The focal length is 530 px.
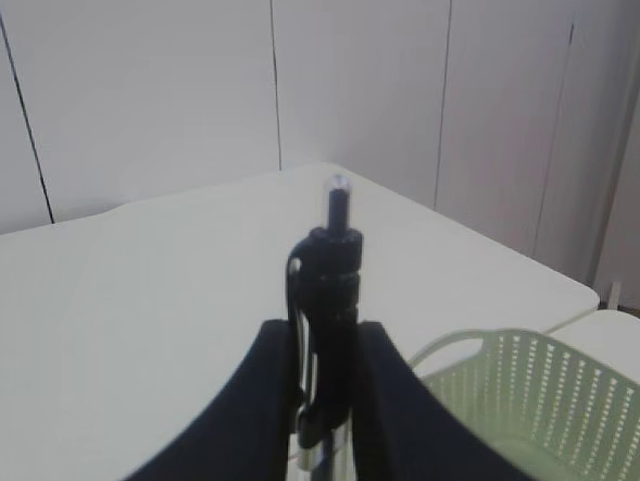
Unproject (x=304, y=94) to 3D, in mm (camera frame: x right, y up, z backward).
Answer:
(-27, 259, -937)

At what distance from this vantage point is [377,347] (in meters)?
0.105

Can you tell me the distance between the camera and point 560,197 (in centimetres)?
150.2

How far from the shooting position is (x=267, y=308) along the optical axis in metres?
0.592

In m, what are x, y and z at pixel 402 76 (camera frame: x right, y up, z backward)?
(0.161, 0.320, -1.038)

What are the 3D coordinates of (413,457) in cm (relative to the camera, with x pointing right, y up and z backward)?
(1.2, -2.8, -7.1)

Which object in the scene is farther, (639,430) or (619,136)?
(619,136)

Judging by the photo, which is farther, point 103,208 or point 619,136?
point 619,136

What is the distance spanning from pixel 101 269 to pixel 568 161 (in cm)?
125.3

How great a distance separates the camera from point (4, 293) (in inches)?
24.37

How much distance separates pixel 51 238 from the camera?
2.427ft

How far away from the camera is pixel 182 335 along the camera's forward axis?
551 mm

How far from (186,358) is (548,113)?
1144 millimetres

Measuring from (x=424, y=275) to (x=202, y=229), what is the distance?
323 millimetres

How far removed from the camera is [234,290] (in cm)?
62.7

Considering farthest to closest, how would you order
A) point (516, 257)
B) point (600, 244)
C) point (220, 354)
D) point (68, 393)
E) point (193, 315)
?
point (600, 244) → point (516, 257) → point (193, 315) → point (220, 354) → point (68, 393)

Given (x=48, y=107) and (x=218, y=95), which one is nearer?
(x=48, y=107)

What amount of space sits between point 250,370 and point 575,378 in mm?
363

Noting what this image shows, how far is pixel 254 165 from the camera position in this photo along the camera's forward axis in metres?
0.942

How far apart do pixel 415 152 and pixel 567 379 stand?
79.6 centimetres

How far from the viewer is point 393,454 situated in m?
0.072

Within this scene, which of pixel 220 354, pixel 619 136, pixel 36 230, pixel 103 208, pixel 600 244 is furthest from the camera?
pixel 600 244

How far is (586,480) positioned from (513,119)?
3.334 feet
